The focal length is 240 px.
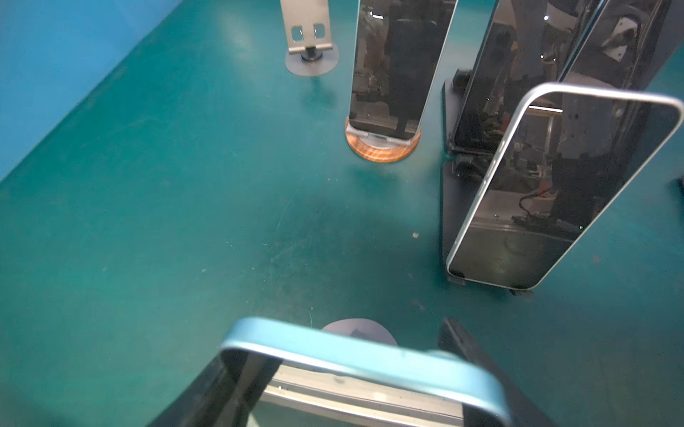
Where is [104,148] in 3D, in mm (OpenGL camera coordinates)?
(-303, 57, -303)

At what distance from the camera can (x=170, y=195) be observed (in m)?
0.27

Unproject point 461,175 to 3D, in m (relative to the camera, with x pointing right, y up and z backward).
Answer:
(0.126, 0.021, -0.257)

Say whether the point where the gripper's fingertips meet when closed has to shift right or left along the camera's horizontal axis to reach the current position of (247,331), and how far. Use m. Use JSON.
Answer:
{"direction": "left", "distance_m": 0.025}

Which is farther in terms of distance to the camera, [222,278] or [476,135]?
[476,135]

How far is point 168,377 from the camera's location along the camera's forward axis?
0.20 m

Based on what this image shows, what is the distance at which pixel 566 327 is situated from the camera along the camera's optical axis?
0.20 m

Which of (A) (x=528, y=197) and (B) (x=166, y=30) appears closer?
(A) (x=528, y=197)

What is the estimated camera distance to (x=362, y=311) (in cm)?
21.4

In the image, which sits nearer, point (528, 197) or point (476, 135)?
point (528, 197)

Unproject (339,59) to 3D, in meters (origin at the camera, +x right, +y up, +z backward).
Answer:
(-0.006, 0.192, -0.358)

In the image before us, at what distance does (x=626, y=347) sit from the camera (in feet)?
0.64

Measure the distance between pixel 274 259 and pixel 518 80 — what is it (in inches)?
10.80

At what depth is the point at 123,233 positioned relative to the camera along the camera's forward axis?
0.832 feet

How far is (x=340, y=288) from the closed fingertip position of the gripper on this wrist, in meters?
0.13

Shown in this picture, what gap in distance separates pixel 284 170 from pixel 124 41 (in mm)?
365

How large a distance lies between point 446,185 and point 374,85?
124mm

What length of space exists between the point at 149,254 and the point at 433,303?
0.28m

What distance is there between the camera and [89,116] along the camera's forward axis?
0.33 meters

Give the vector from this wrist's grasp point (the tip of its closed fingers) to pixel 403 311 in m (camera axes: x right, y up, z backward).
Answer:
(0.054, -0.045, -0.118)

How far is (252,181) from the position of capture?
0.28 meters

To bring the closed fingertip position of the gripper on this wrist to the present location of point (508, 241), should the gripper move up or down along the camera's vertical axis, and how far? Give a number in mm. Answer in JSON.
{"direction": "up", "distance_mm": 20}

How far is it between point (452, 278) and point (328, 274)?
111 millimetres

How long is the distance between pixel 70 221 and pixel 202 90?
0.688 ft

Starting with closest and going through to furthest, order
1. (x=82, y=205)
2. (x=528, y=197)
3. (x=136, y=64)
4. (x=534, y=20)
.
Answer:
1. (x=528, y=197)
2. (x=534, y=20)
3. (x=82, y=205)
4. (x=136, y=64)

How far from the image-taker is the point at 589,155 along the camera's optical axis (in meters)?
0.13

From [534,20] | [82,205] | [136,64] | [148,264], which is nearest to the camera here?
[534,20]
